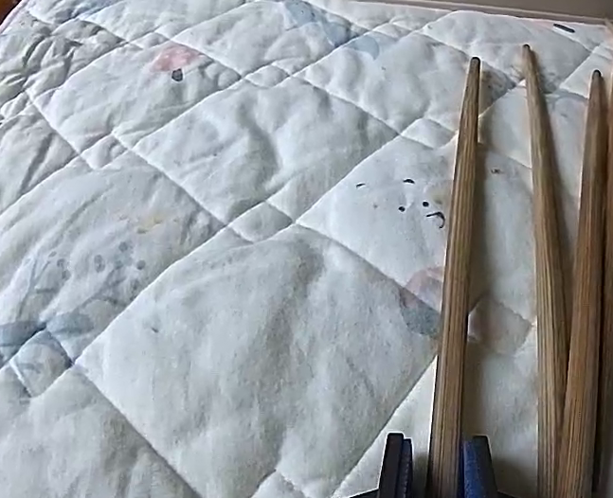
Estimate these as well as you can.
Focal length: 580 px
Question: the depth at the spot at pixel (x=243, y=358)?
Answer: 142 millimetres

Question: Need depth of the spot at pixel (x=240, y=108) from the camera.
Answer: 225 millimetres

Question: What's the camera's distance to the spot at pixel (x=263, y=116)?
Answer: 220 millimetres

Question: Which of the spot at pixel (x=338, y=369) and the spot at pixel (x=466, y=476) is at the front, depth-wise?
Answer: the spot at pixel (x=466, y=476)

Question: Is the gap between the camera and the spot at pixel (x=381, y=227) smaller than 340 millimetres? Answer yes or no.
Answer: yes

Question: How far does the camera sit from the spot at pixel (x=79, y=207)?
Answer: 186 millimetres

